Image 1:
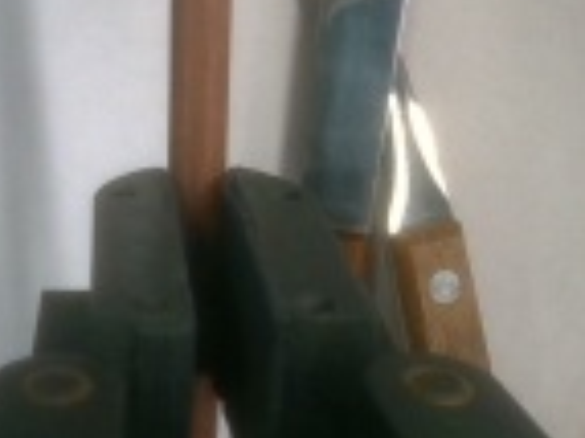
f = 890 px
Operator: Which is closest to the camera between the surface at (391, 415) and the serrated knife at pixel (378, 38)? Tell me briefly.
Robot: The surface at (391, 415).
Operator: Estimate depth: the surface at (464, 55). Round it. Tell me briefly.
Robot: Looks like 18 cm.
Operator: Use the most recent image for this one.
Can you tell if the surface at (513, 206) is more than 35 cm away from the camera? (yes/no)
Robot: no
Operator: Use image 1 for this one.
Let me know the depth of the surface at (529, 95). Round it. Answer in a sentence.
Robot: The depth is 18 cm.
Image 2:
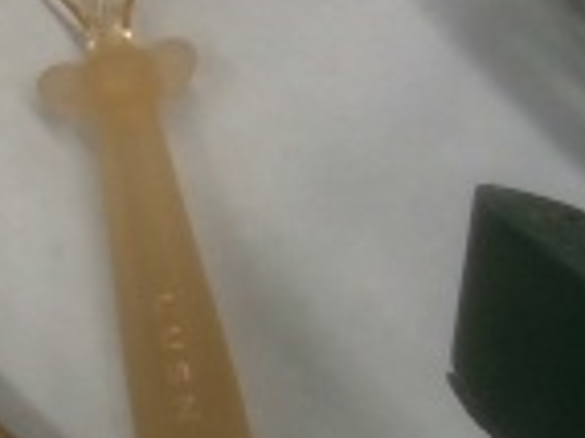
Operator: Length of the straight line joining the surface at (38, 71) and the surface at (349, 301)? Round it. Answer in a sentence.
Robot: I'd say 7 cm.
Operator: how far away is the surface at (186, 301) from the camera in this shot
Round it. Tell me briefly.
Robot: Depth: 14 cm.
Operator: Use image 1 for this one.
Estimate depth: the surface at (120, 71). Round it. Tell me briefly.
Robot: 16 cm.
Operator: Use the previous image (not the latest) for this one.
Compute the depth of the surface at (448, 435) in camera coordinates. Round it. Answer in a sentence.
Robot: I'd estimate 7 cm.
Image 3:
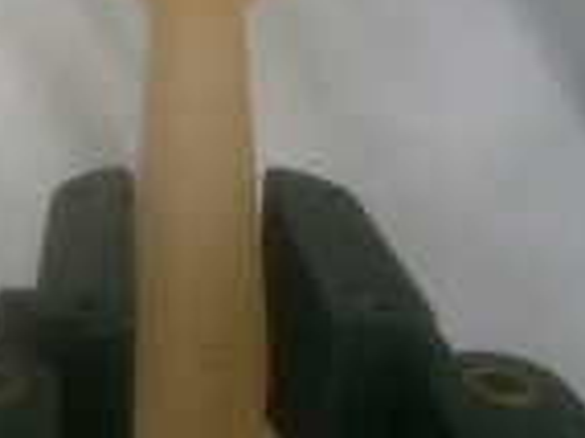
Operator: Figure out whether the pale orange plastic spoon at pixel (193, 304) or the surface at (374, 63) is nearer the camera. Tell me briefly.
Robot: Should be the pale orange plastic spoon at pixel (193, 304).
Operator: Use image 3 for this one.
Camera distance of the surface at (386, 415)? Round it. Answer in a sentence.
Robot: That's 7 cm.
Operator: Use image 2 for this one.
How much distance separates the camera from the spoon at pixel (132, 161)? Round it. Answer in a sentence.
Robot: It's roughly 15 cm from the lens.
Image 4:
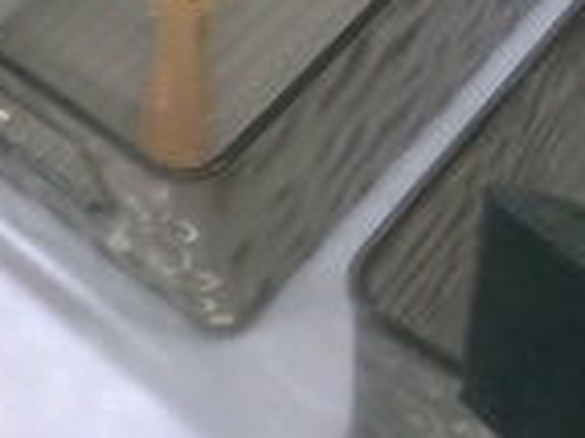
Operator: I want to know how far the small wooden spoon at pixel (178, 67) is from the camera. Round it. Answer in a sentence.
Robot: The camera is 28 cm from the small wooden spoon at pixel (178, 67).
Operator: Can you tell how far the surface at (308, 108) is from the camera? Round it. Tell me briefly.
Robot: Around 20 cm.
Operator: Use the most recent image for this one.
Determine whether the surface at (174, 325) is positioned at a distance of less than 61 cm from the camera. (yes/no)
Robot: yes
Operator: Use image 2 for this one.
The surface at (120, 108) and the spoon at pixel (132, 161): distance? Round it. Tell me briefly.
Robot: About 1 cm, straight-line.
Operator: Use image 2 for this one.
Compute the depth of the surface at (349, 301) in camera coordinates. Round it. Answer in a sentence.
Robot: It's 16 cm away.
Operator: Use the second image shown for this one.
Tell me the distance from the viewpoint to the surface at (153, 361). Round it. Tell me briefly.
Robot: Looks like 14 cm.
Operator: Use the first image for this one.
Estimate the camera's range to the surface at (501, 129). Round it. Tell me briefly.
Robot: Close to 18 cm.
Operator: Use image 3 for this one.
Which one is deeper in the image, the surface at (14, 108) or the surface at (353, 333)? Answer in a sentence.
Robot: My answer is the surface at (14, 108).
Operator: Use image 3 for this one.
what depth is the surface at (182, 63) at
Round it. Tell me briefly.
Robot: Approximately 8 cm.
